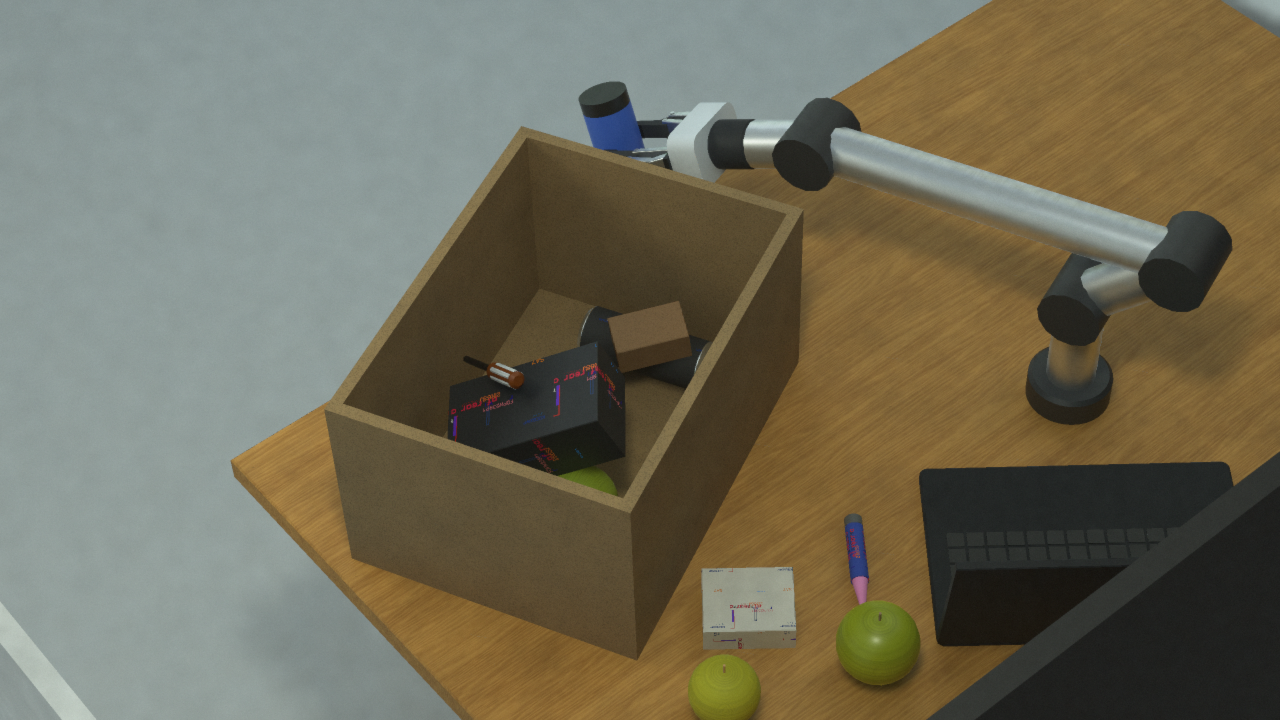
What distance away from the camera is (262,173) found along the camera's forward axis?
3683 mm

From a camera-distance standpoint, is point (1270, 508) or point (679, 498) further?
point (679, 498)

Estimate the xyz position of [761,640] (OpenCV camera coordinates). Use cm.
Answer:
(11.2, 25.8, 228.0)

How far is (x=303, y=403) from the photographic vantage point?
3379 millimetres

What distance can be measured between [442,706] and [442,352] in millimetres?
781

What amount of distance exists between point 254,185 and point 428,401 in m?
1.349

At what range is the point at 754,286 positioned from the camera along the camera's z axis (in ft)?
7.527

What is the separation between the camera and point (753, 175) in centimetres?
270.7

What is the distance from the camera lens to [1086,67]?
2810 millimetres

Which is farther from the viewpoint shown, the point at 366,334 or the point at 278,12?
the point at 278,12

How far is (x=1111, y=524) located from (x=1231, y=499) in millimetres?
687

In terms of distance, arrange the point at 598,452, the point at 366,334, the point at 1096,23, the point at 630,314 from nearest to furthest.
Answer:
1. the point at 598,452
2. the point at 630,314
3. the point at 1096,23
4. the point at 366,334

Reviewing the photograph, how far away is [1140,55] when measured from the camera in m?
2.821

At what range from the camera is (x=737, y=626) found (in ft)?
7.455

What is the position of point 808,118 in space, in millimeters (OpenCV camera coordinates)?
(166, -238, 2438)

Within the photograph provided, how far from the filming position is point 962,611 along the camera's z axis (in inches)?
86.74

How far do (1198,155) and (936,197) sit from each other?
0.476 m

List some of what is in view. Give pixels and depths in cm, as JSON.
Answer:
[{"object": "box", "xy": [546, 412], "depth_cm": 229.7}]
